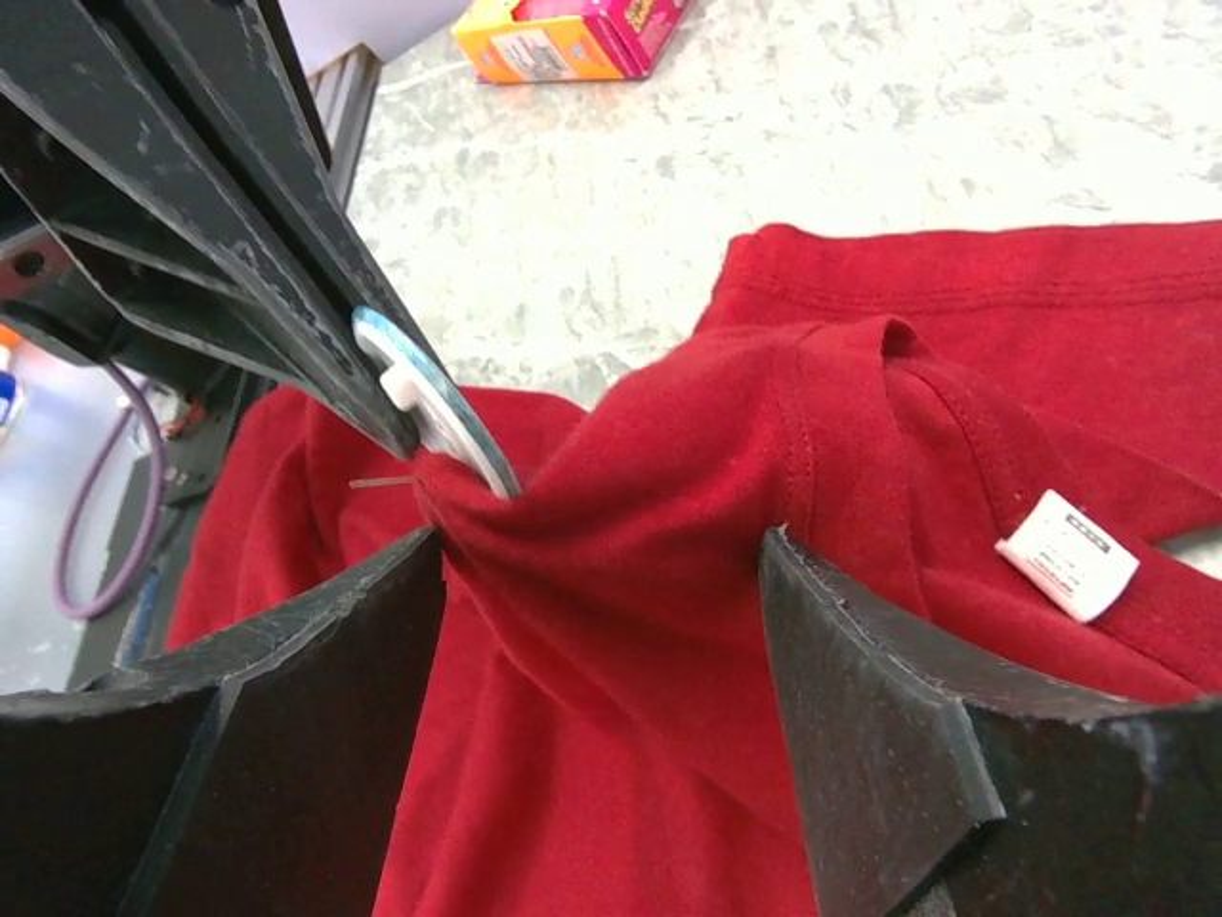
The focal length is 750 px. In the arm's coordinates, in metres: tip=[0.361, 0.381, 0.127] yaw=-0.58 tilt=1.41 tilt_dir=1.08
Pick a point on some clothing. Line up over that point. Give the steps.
Clothing: at (600, 768)
Where the gripper would land: (599, 547)
Error right in the image ≈ -0.059 m
Error up in the image ≈ -0.028 m
Image right, in the arm's axes = (cos(yaw), sin(yaw)) = (cos(-0.58), sin(-0.58)) = (0.836, -0.548)
Image up, in the arm's axes = (-sin(yaw), cos(yaw)) = (0.548, 0.836)
Move = error right × image right + error up × image up = -0.059 × (0.836, -0.548) + (-0.028) × (0.548, 0.836) = (-0.065, 0.009) m
Goal = tip + move = (0.361, 0.381) + (-0.065, 0.009) = (0.296, 0.390) m
Length of the move = √((-0.065)² + 0.009²) = 0.066 m
Lined up already (within 0.02 m)? 0.066 ≥ 0.02, so no
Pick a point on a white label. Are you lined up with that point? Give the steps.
White label: at (1058, 549)
Where the gripper would land: (599, 547)
Error right in the image ≈ 0.081 m
Error up in the image ≈ 0.009 m
Image right, in the arm's axes = (cos(yaw), sin(yaw)) = (cos(-0.58), sin(-0.58)) = (0.836, -0.548)
Image up, in the arm's axes = (-sin(yaw), cos(yaw)) = (0.548, 0.836)
Move = error right × image right + error up × image up = 0.081 × (0.836, -0.548) + 0.009 × (0.548, 0.836) = (0.073, -0.037) m
Goal = tip + move = (0.361, 0.381) + (0.073, -0.037) = (0.434, 0.344) m
Length of the move = √(0.073² + (-0.037)²) = 0.082 m
Lined up (within 0.02 m)? 0.082 ≥ 0.02, so no
